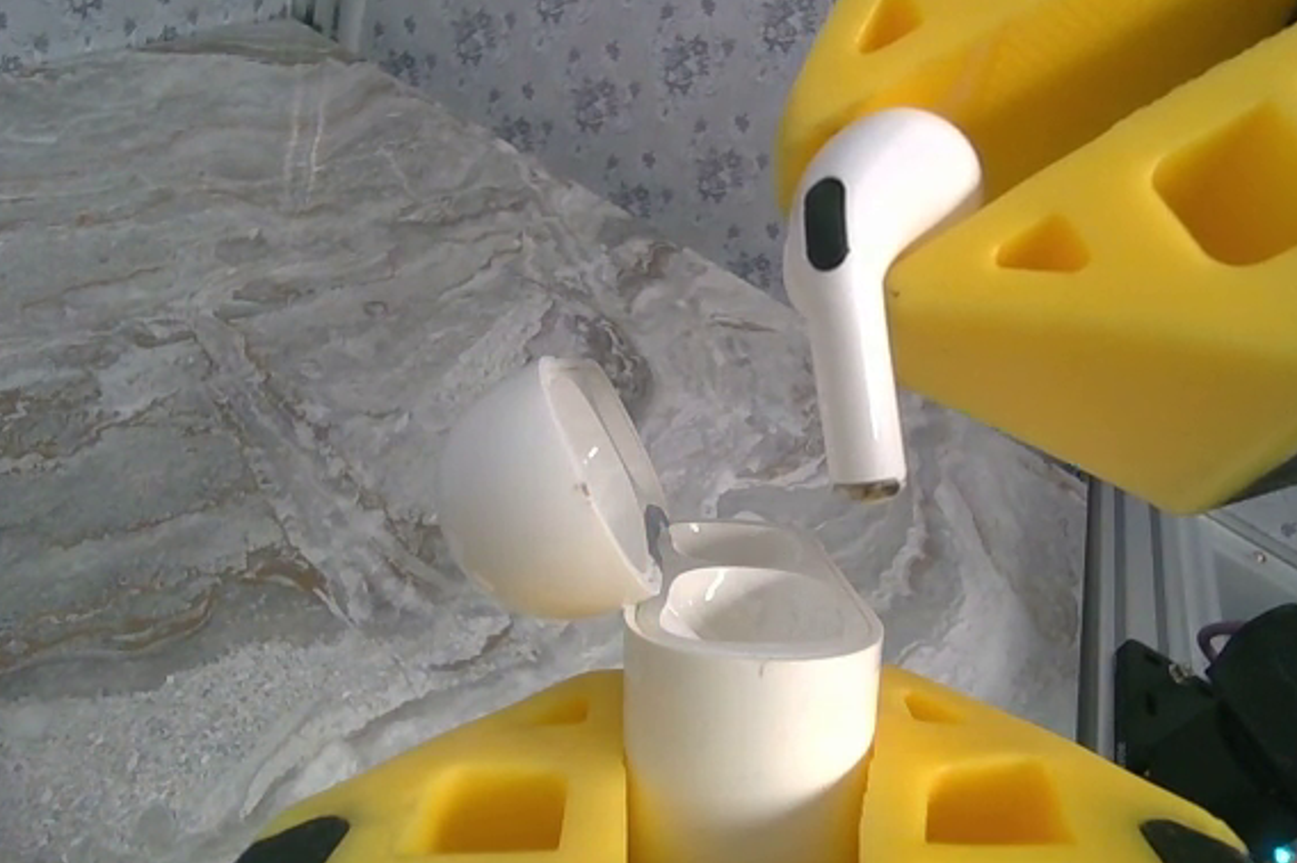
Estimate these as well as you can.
how wide would u say the lid is
Use mm.
18mm
depth of the lid
Use mm.
65mm
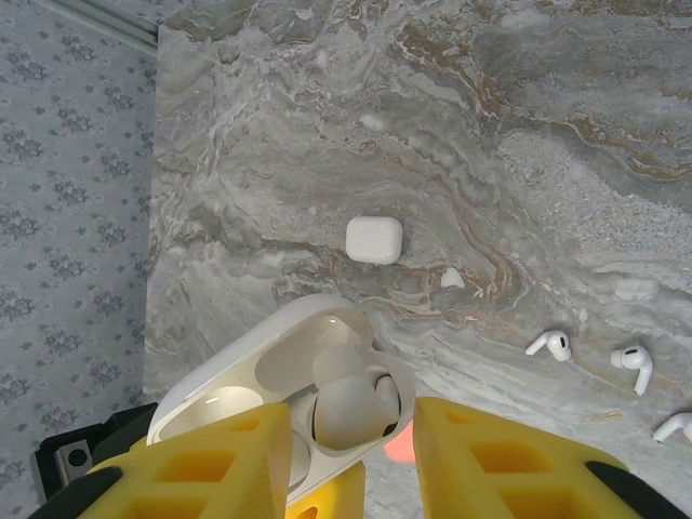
how wide would u say the white stemmed earbud at column 357, row 406 is
Use mm.
20mm
depth of the white stemmed earbud at column 357, row 406
Use mm.
93mm
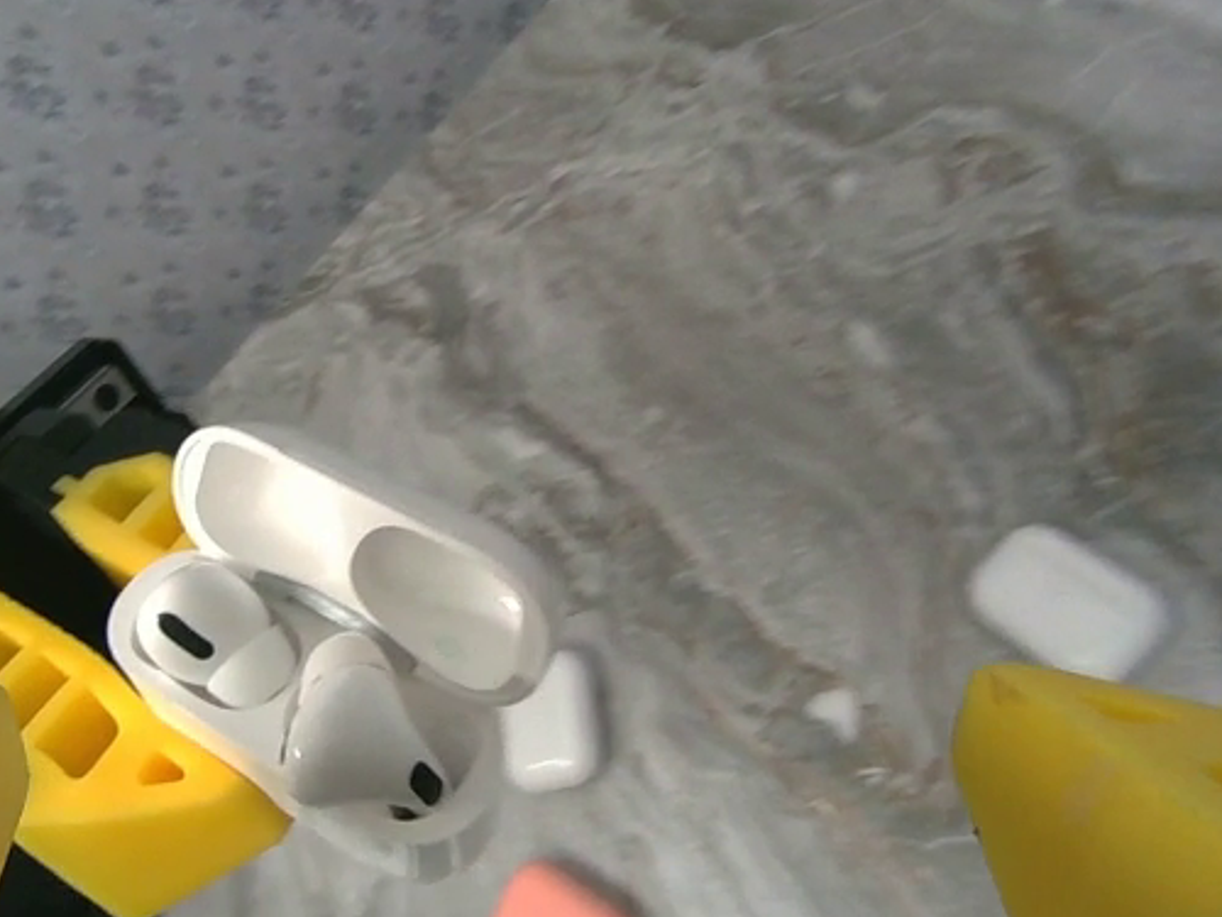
how wide would u say the white charging case is
Use mm.
53mm
depth of the white earbud at column 358, row 747
Use mm.
116mm
